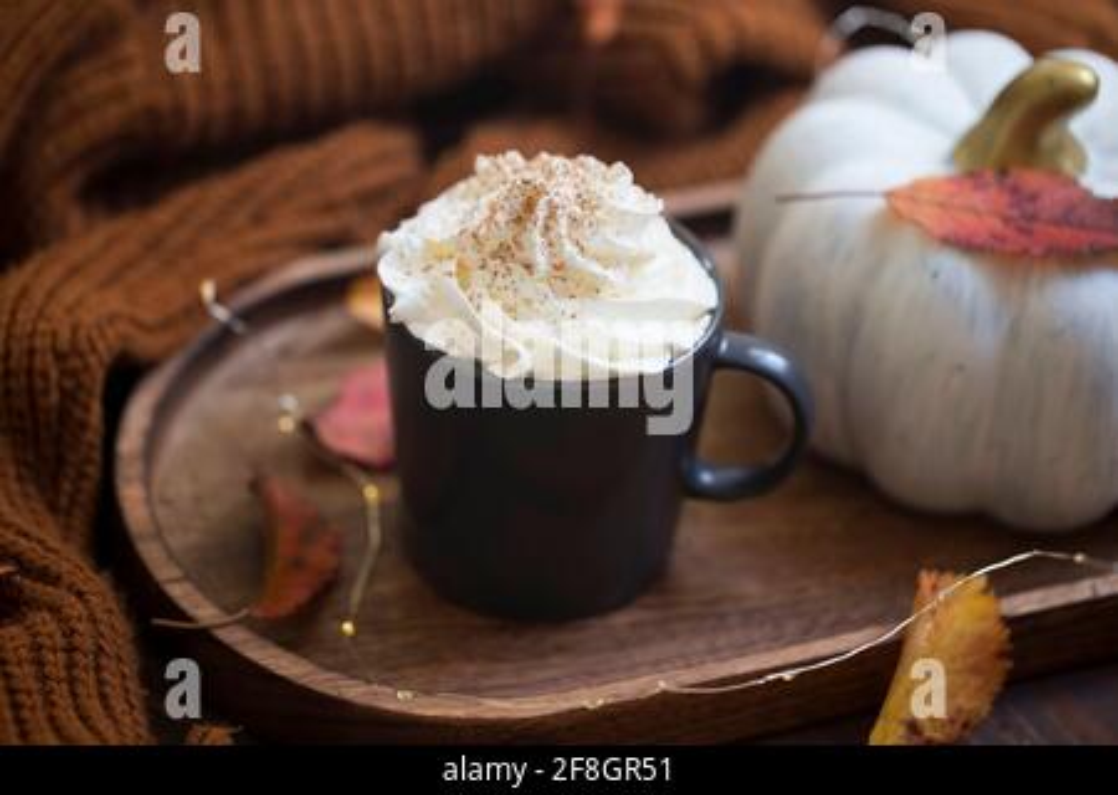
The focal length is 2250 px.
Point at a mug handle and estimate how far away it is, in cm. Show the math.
Location: (801, 423)
Opposite edges: (731, 498), (773, 349)
Size in pixels = √((773 − 731)² + (498 − 349)²) = 155 px
Real size ≈ 4.0 cm
Depth = focal length × real size / size in pixels = 2250 × 4.0 / 155 = 58.1 cm
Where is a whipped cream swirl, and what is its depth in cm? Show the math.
Location: (547, 272)
Opposite edges: (381, 249), (716, 294)
Size in pixels = √((716 − 381)² + (294 − 249)²) = 338 px
Real size ≈ 8.3 cm
Depth = focal length × real size / size in pixels = 2250 × 8.3 / 338 = 55.3 cm
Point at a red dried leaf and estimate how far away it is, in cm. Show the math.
Location: (294, 550)
Opposite edges: (289, 485), (294, 612)
Size in pixels = √((294 − 289)² + (612 − 485)²) = 127 px
Real size ≈ 3.4 cm
Depth = focal length × real size / size in pixels = 2250 × 3.4 / 127 = 60.2 cm
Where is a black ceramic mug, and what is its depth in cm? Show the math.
Location: (565, 478)
Opposite edges: (406, 522), (808, 408)
Size in pixels = √((808 − 406)² + (522 − 408)²) = 418 px
Real size ≈ 10.7 cm
Depth = focal length × real size / size in pixels = 2250 × 10.7 / 418 = 57.6 cm
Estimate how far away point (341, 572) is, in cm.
60.2
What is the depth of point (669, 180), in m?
0.74
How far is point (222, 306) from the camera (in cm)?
67.0
